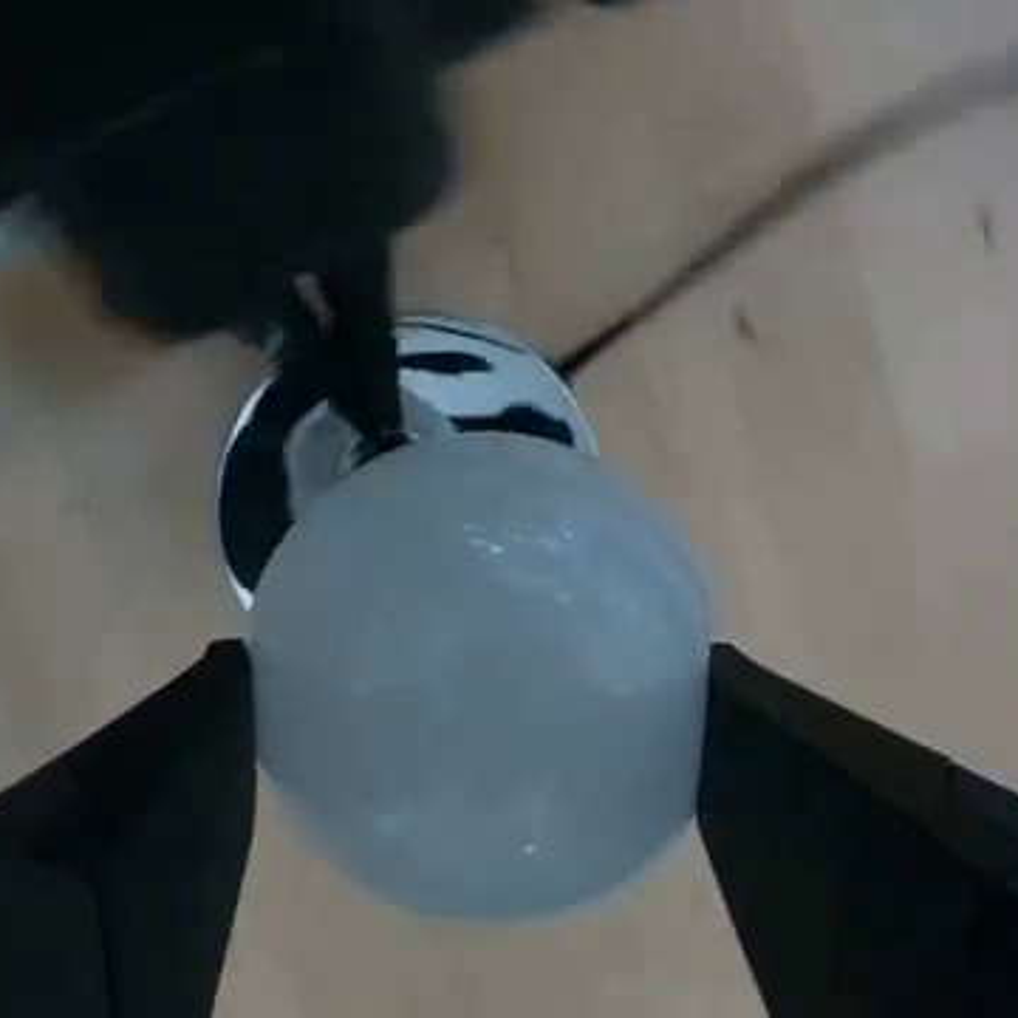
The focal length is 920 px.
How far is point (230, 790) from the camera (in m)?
0.088
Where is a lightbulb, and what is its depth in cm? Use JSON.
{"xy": [479, 711], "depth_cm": 9.8}
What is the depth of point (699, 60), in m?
0.228
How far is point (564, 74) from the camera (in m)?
0.227
